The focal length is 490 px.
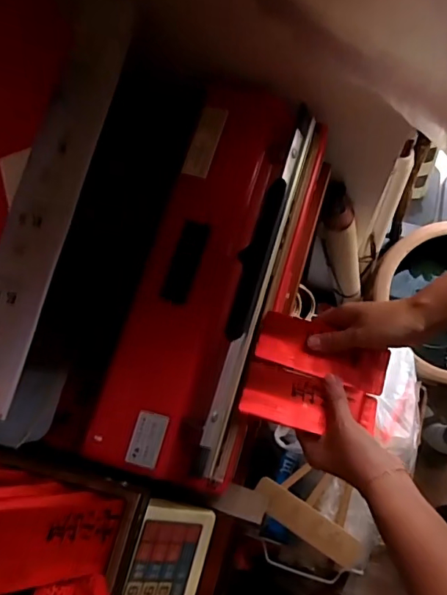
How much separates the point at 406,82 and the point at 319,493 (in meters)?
0.515

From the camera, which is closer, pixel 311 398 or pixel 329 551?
pixel 311 398

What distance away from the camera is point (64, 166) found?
18.76 inches

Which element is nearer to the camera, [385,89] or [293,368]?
[385,89]

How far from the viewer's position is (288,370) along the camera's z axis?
0.489 metres

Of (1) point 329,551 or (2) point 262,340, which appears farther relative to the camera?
(1) point 329,551

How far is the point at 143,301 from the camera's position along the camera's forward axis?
0.547 m

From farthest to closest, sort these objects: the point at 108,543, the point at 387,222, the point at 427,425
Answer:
the point at 427,425 → the point at 387,222 → the point at 108,543

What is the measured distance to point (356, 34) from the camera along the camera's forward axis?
0.386 meters

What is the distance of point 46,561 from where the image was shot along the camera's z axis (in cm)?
33.9

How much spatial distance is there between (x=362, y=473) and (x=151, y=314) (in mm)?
267

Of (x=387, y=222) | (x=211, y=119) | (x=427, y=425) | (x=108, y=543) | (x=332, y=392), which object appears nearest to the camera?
(x=108, y=543)

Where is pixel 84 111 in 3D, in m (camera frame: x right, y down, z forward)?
(-0.127, -0.172, 0.480)

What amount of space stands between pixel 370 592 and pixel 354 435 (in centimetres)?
90.1

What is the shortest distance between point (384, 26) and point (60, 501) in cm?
42.0

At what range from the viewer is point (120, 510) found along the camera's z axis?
1.257ft

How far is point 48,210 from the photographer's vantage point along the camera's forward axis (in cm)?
47.0

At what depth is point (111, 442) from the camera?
47.7 centimetres

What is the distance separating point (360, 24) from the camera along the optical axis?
37.9cm

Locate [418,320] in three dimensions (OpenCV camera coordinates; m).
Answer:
(0.179, 0.022, 0.433)

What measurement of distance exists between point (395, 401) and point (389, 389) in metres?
0.025

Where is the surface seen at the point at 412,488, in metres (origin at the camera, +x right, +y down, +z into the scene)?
(0.166, 0.168, 0.407)

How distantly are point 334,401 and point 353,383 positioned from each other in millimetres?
31
